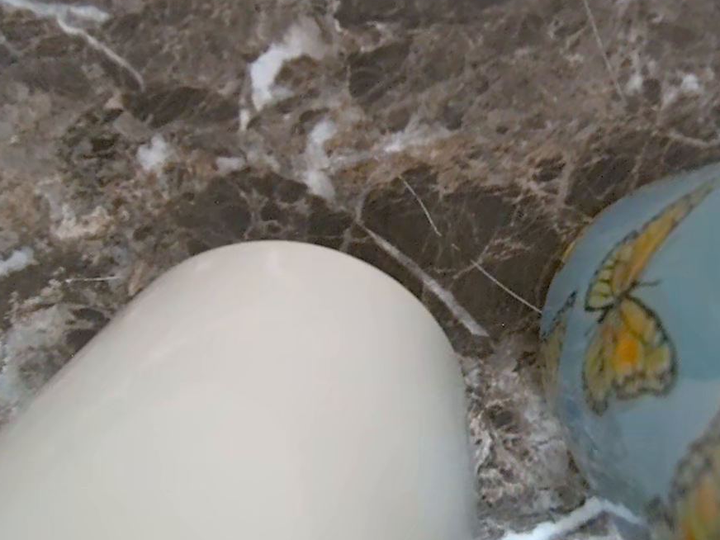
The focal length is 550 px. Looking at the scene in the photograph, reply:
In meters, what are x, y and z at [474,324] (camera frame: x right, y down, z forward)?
(0.032, 0.014, 0.149)

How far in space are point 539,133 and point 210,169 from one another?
8.8 centimetres

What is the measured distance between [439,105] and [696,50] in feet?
0.23

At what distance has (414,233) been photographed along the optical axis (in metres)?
0.15

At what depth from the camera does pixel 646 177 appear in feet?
0.46

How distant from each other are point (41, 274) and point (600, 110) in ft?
0.51

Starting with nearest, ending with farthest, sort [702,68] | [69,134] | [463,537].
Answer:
[463,537] < [702,68] < [69,134]

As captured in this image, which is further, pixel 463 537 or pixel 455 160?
pixel 455 160

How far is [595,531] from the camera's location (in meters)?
0.15

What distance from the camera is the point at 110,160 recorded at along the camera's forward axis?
0.16m

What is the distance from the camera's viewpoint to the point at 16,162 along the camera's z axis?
0.539ft

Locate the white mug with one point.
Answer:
(237, 430)

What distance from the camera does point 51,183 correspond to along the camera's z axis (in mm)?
163

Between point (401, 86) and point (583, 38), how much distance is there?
50mm

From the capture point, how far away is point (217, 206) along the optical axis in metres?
0.16

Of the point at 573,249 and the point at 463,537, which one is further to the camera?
the point at 573,249

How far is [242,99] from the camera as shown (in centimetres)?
15.4

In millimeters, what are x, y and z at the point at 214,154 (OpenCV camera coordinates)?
(-37, -29, 156)
